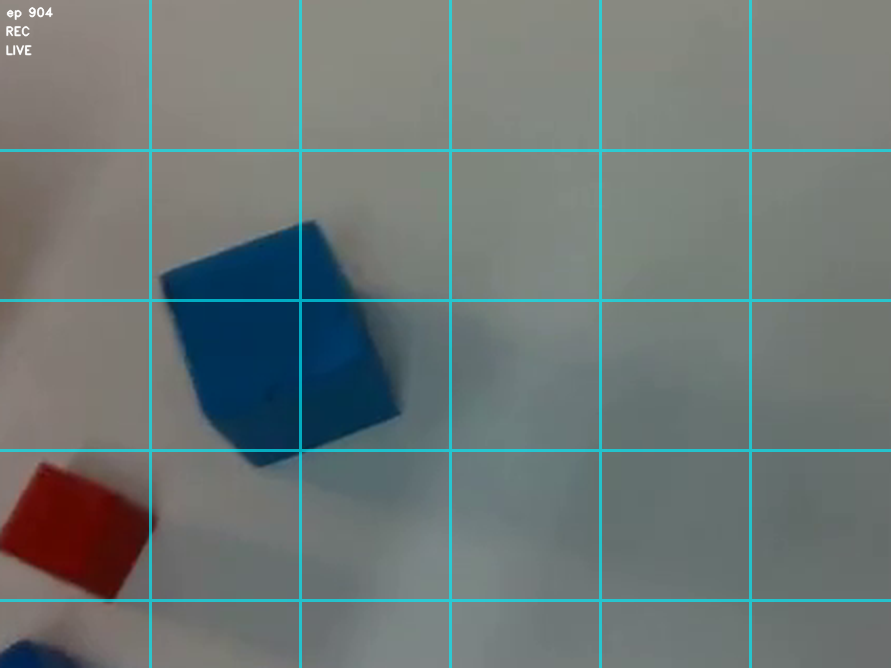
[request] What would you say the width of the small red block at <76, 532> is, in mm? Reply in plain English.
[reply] Approximately 39 millimeters.
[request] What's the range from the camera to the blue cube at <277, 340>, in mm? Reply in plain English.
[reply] The blue cube at <277, 340> sits about 367 millimeters away.
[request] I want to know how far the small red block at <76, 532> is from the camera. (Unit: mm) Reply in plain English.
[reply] Depth: 376 millimeters.
